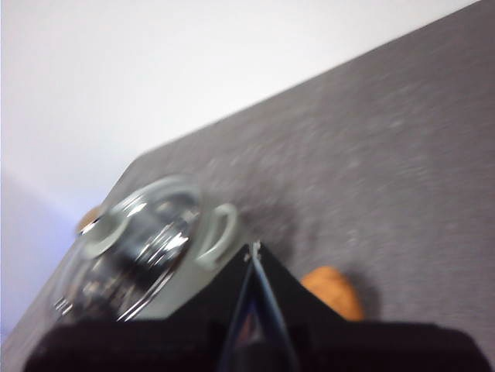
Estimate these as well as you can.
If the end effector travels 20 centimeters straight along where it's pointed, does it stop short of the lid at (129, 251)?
yes
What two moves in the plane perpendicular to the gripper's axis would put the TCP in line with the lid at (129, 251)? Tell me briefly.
Shift 17.4 centimeters left and 19.4 centimeters down.
